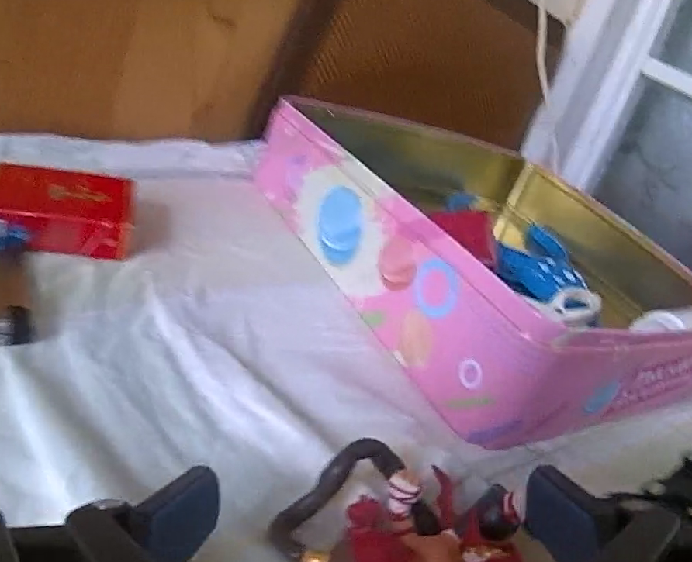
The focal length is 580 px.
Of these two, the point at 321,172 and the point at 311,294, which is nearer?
the point at 311,294

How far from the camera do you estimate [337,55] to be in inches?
19.80

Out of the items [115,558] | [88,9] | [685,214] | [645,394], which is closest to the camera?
[115,558]

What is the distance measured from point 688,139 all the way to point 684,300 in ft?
0.79

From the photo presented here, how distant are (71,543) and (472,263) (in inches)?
8.21

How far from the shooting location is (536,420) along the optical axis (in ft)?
0.84

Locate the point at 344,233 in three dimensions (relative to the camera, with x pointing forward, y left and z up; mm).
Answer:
(341, 1, 28)

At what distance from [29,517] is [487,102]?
0.62 metres

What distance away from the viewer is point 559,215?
0.57m

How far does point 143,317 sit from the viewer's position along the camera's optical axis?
0.26m

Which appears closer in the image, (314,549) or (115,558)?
(115,558)

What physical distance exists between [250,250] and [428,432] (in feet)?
0.54

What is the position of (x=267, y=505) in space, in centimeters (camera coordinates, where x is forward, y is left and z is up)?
(18.3, 2.7, -7.5)

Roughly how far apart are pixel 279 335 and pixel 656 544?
0.22m

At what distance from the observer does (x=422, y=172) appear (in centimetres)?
55.6

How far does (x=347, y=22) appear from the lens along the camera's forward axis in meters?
0.49

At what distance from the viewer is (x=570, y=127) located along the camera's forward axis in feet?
2.23

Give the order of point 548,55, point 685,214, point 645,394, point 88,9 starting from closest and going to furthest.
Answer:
point 645,394, point 88,9, point 685,214, point 548,55

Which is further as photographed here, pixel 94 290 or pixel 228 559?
pixel 94 290

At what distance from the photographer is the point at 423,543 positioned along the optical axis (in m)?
0.17

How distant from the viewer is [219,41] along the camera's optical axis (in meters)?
0.46

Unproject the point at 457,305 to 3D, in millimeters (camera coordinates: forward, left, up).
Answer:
(262, -51, -11)

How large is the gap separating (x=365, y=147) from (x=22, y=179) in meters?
0.30
